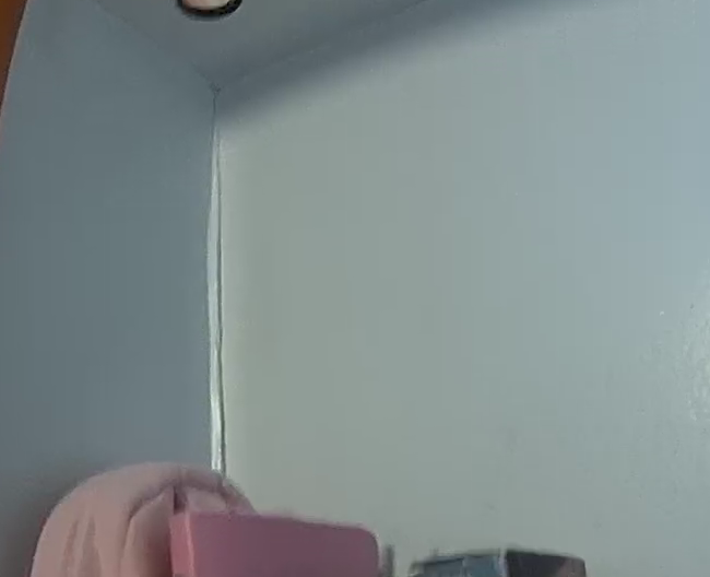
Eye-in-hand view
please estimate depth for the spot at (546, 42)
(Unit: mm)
258 mm
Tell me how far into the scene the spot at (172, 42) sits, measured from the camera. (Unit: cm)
29.9 cm
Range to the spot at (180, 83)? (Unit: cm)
30.7 cm
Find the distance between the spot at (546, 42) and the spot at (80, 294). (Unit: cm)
16.7 cm
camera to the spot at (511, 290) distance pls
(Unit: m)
0.237 m
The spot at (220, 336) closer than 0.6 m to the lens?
Yep
